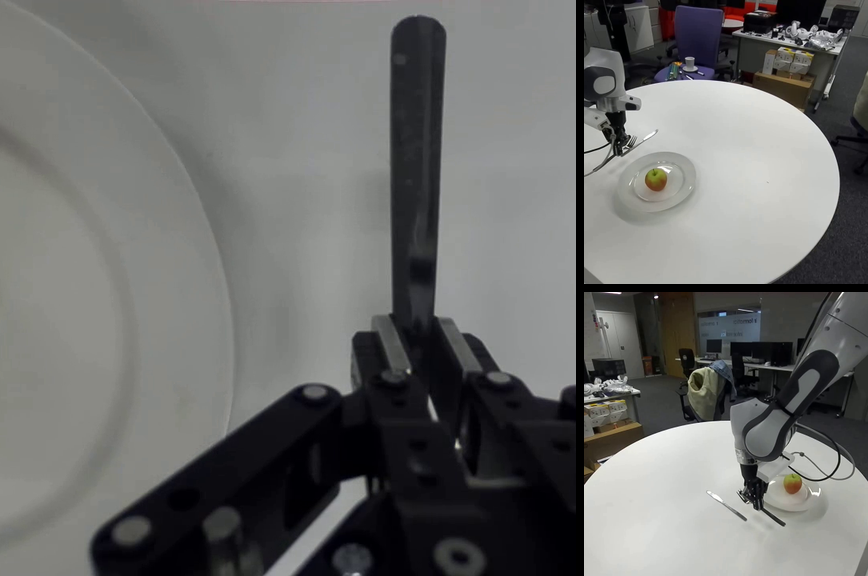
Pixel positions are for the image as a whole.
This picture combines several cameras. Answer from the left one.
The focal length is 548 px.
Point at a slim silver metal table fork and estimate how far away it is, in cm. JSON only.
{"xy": [417, 144], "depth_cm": 15.8}
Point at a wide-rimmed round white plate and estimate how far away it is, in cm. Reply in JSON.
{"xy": [175, 264], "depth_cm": 19.5}
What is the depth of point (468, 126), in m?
0.20
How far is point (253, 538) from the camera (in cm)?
9.4
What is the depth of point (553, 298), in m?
0.21
